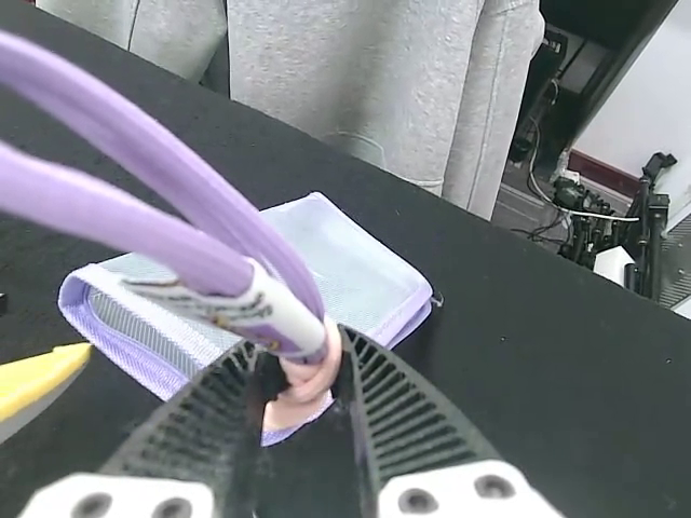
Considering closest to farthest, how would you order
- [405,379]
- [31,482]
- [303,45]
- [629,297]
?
[405,379] < [31,482] < [629,297] < [303,45]

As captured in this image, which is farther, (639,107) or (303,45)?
(639,107)

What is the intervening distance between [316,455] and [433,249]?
0.174 metres

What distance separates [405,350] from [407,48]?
1.414 feet

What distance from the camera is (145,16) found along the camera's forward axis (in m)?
0.605

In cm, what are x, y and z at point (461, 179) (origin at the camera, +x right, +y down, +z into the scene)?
(19.6, -12.0, 78.9)

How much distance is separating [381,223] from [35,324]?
0.793ft

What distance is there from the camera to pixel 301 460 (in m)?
0.279

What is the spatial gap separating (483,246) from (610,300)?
0.103 metres

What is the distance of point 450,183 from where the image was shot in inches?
31.48

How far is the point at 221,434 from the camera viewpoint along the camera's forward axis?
0.304ft

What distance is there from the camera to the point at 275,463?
27.5cm

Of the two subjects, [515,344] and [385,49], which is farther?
[385,49]

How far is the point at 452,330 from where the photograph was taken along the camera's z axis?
1.114 ft

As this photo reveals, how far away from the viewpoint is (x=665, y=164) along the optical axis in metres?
1.521

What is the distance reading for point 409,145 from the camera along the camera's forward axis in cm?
68.4

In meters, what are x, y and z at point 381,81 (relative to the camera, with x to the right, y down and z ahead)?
(0.057, -0.233, 0.662)
